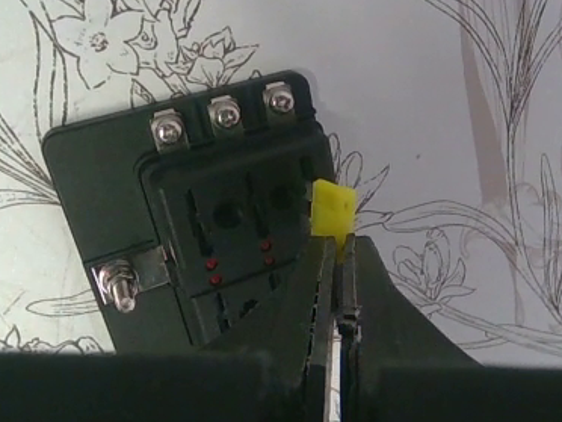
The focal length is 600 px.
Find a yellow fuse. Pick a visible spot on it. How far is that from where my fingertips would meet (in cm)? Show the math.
Where the fingertips would meet: pixel (321, 249), depth ≈ 14.9 cm
Yellow fuse: pixel (334, 203), depth ≈ 14.3 cm
Forward = object depth - fingertip depth = 14.3 - 14.9 = -0.6 cm
Right of the fingertips ≈ 0.3 cm
Down from the fingertips ≈ -1.2 cm
Straight-line distance = √(forward² + right² + down²) = √((-0.6)² + 0.3² + (-1.2)²) = 1.4 cm
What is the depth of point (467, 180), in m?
0.206
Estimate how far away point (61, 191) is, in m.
0.150
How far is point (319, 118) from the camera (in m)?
0.176
